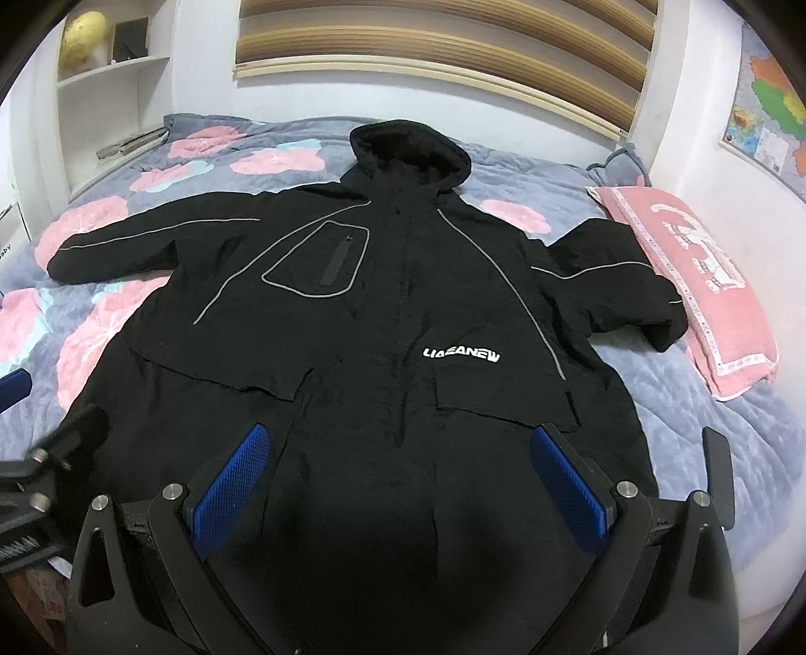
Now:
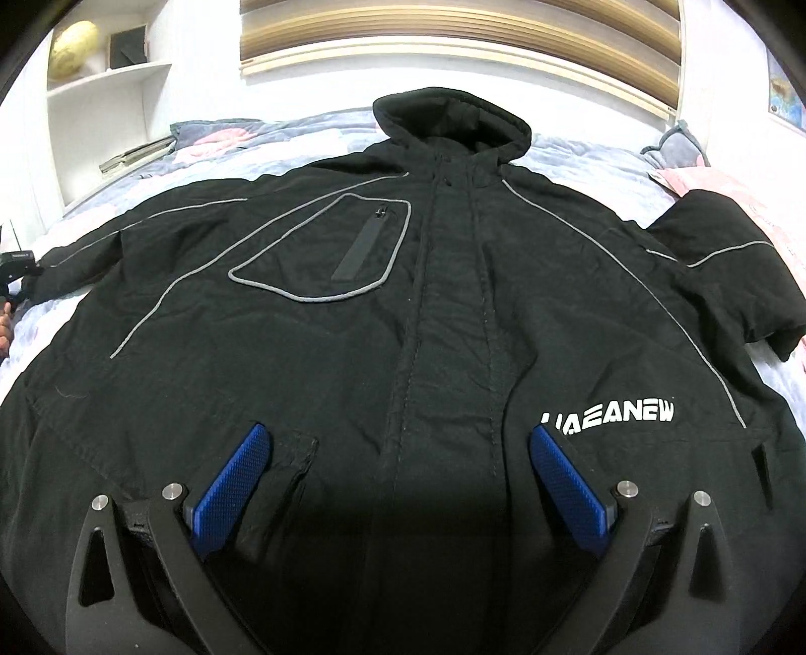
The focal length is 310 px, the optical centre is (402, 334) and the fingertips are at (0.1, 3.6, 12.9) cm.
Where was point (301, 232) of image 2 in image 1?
[300, 249]
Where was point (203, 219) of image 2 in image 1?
[231, 235]
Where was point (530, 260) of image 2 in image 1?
[438, 274]
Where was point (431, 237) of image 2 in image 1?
[378, 256]
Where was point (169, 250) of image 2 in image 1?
[215, 258]
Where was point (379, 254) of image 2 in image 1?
[347, 268]
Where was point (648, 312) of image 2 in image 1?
[510, 309]
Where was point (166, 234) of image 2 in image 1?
[211, 248]
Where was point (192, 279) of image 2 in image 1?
[237, 279]
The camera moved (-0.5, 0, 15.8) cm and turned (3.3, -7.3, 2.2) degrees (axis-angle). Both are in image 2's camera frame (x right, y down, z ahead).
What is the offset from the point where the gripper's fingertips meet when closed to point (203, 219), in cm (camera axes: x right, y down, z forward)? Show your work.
Match in image 1: (231, 235)
Lens distortion: too large to triangulate
Depth by eye ≈ 21.6 cm
Right of the camera ≈ -17.4 cm
Down from the camera ≈ -10.1 cm
From the fingertips = (right, down, depth) − fingertips = (-17.4, -10.1, 21.6) − (0.1, 3.6, 12.9) = (-17.5, -13.7, 8.7) cm
If I closed now, would that point be between the fingertips? no
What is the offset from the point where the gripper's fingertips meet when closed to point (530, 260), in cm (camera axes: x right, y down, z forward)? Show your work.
Match in image 1: (438, 274)
Lens distortion: too large to triangulate
Depth by eye ≈ 20.0 cm
Right of the camera ≈ 9.0 cm
Down from the camera ≈ -5.2 cm
From the fingertips = (right, down, depth) − fingertips = (9.0, -5.2, 20.0) − (0.1, 3.6, 12.9) = (8.9, -8.8, 7.1) cm
If I closed now, would that point be between the fingertips? no
